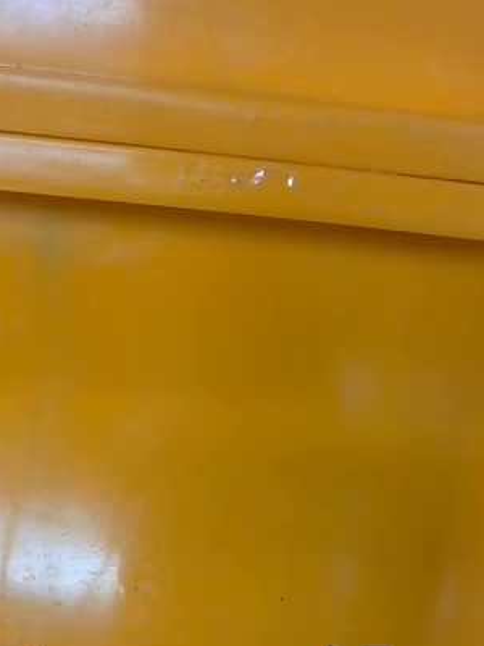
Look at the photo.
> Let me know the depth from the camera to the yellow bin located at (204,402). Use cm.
around 26.5 centimeters
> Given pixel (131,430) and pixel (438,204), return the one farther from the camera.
pixel (131,430)
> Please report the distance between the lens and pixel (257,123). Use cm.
around 17.6 centimeters
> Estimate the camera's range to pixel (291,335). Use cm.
around 26.0 centimeters
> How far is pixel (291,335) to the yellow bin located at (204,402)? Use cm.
around 4.6 centimeters
